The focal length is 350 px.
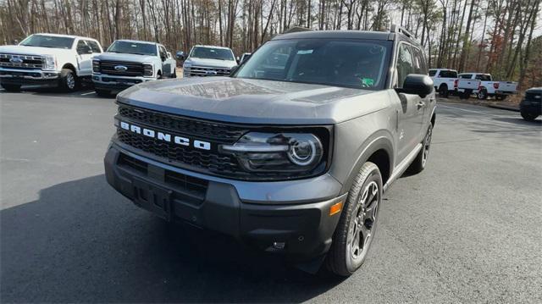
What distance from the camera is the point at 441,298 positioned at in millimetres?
2428

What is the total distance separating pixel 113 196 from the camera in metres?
3.81

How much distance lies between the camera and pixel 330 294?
95.3 inches

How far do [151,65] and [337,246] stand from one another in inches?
413

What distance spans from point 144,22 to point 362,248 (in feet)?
141

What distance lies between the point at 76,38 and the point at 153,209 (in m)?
12.7

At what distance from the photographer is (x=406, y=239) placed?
3.27 m

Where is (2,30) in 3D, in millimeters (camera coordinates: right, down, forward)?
(-32908, -14868, 42625)

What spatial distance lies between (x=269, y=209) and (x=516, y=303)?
1916 millimetres

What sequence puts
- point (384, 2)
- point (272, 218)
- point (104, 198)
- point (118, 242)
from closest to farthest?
point (272, 218)
point (118, 242)
point (104, 198)
point (384, 2)

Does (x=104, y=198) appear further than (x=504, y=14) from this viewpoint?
No

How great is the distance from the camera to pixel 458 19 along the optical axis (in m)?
39.6

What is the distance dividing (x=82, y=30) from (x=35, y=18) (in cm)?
631

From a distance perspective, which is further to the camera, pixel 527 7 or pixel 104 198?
pixel 527 7

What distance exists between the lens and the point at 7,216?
10.7 feet

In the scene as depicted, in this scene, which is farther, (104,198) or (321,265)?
(104,198)

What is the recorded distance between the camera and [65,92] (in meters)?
12.3

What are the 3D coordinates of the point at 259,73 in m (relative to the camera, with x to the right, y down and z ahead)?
(-0.12, -0.84, 3.69)

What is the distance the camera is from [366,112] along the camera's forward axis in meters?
2.46

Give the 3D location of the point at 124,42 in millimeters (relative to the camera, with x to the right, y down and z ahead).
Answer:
(-5273, -3943, 12531)

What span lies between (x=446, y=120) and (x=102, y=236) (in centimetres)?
1196

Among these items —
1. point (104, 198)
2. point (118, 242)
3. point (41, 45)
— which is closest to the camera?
point (118, 242)

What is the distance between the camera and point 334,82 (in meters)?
3.20
